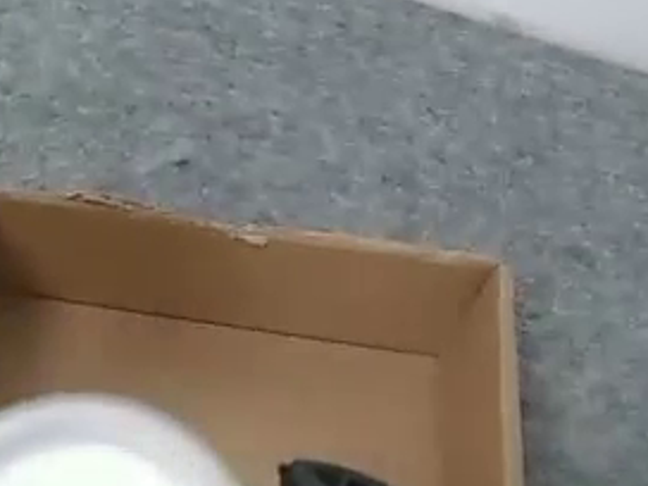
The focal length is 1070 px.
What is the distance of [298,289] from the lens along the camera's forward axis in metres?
0.398

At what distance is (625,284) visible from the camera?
1.536ft

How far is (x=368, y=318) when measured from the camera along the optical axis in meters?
0.411

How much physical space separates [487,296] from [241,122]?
15.7 cm

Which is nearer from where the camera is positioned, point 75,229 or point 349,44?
point 75,229

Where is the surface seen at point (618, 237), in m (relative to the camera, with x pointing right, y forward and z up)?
(0.126, 0.483, 0.002)

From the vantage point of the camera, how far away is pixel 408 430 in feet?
1.341

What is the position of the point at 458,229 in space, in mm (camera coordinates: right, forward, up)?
(59, 482, 6)

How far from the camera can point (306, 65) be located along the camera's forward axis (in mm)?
519

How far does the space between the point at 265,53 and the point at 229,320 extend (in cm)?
15.8

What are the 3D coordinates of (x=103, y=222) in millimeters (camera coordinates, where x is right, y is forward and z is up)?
(-78, 373, 7)

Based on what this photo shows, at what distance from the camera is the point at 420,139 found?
1.670ft

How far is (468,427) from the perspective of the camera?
384 millimetres

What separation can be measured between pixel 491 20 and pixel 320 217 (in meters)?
0.178

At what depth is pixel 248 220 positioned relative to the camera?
0.462 m

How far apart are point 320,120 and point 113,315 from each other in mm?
148

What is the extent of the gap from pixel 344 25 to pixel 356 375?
200mm

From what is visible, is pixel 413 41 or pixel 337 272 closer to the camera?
pixel 337 272

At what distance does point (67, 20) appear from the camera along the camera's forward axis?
503 mm

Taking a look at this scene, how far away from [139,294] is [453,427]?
0.416 ft
